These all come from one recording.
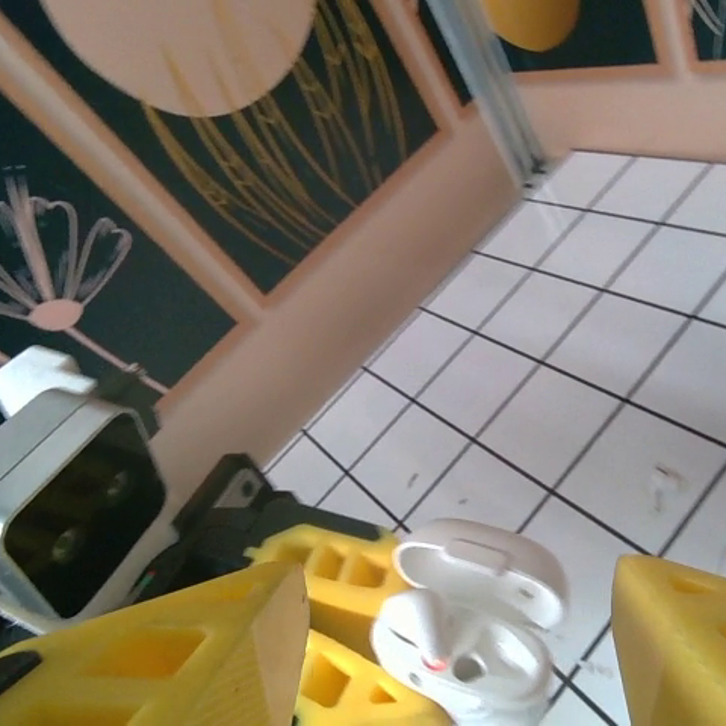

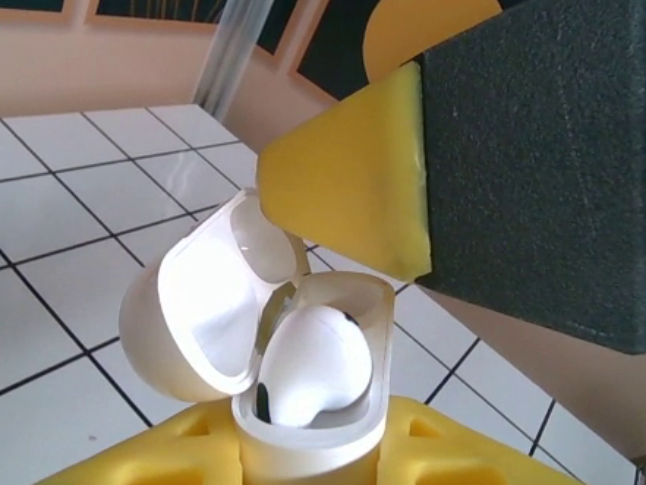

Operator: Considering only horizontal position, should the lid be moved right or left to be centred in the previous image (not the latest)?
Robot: left
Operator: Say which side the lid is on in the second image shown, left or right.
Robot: left
